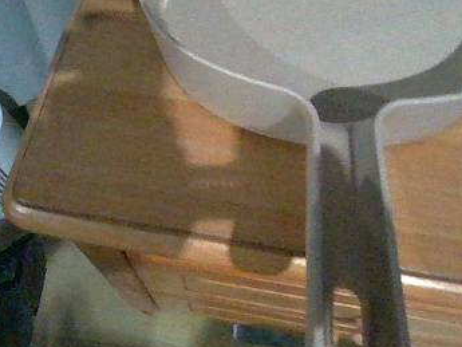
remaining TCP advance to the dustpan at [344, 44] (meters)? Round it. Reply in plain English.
The approach depth from the fingertips to the dustpan at [344, 44] is about 0.23 meters.
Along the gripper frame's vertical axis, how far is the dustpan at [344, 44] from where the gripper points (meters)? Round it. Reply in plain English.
For the arm to point straight at the dustpan at [344, 44], its up/down shift in the gripper frame is 0.04 meters down.
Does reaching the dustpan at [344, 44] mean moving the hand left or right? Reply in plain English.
From the hand's current position, the dustpan at [344, 44] is to the right.
